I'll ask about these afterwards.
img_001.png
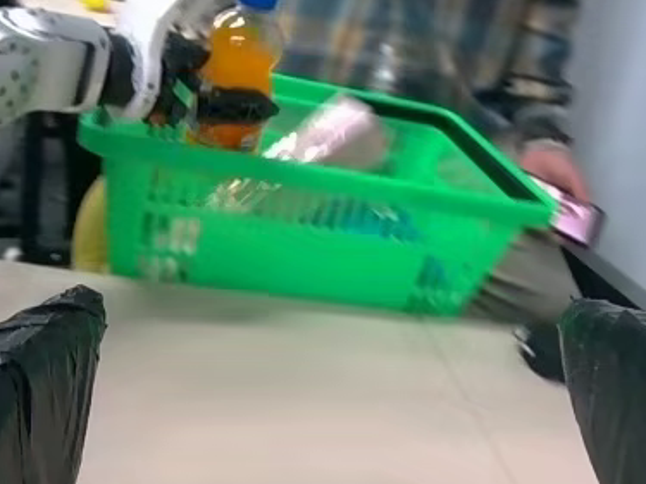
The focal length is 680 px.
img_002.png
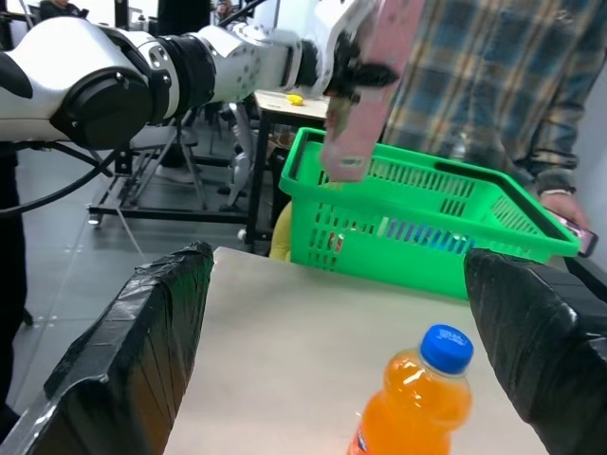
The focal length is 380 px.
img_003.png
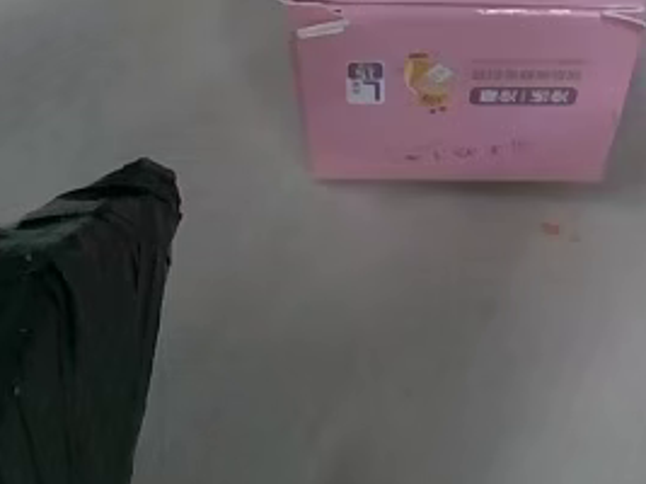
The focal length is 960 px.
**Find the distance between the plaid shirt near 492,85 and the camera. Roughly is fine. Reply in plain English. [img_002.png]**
The distance between the lens and the plaid shirt near 492,85 is 78cm.

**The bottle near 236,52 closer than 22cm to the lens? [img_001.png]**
no

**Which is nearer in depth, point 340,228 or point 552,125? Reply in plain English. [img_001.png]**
Comparing point 340,228 and point 552,125, the smaller distance from the camera belongs to point 340,228.

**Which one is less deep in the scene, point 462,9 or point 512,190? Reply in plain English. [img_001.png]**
Of point 462,9 and point 512,190, nearest the camera position is point 512,190.

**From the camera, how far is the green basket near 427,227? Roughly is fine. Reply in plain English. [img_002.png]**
The camera sees the green basket near 427,227 at a depth of 49cm.

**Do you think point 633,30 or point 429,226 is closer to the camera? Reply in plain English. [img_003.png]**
Between point 633,30 and point 429,226, the one that comes first in depth is point 633,30.

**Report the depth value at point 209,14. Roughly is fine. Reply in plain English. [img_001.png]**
The distance between the lens and point 209,14 is 50cm.

